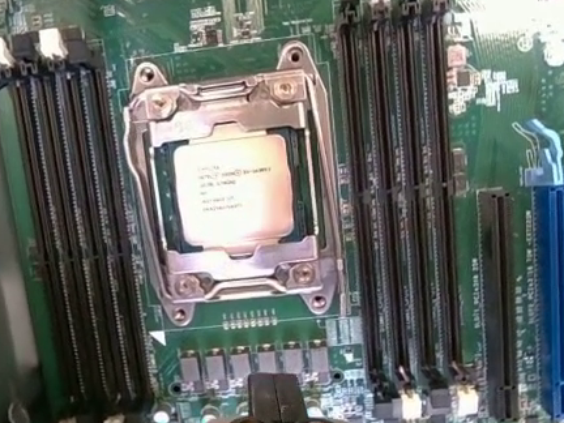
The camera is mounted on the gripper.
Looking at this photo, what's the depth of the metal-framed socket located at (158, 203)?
around 7.6 in
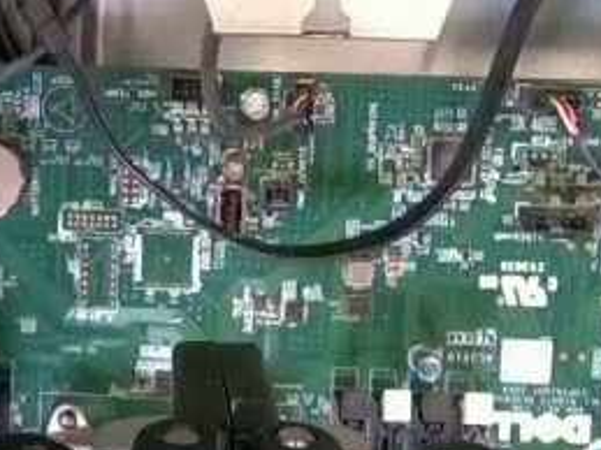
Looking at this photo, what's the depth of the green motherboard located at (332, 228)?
around 9.8 in
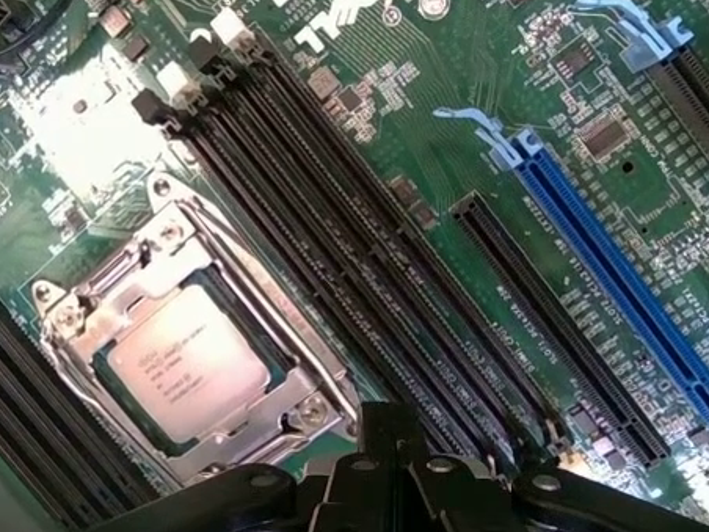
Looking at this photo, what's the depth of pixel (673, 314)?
around 6.8 in
